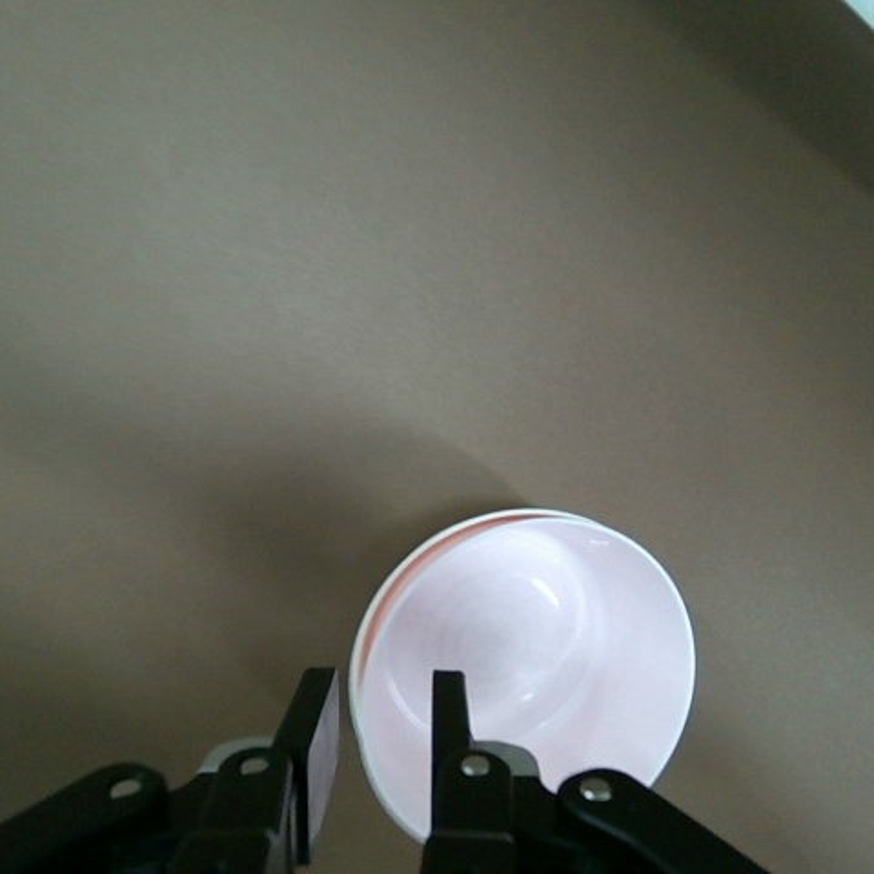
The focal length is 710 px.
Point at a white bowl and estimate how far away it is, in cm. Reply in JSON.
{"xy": [561, 619], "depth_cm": 25.7}
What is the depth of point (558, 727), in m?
0.257
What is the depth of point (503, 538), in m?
0.249
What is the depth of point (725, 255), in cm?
26.8
